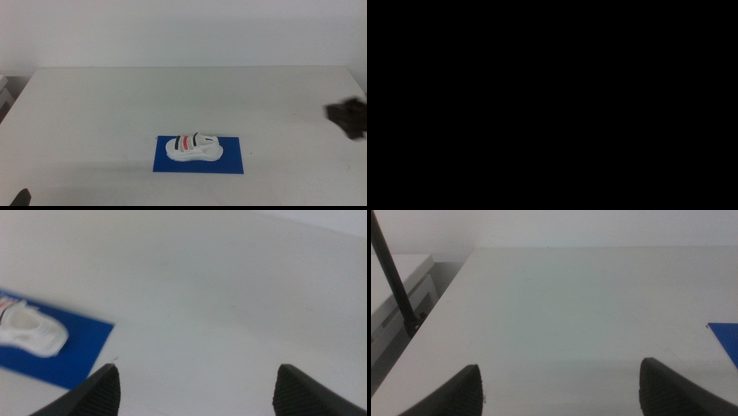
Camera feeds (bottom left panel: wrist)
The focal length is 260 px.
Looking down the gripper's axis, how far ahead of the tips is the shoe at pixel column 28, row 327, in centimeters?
21.0 centimeters
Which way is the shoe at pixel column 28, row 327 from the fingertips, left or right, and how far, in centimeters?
20.8 centimeters left
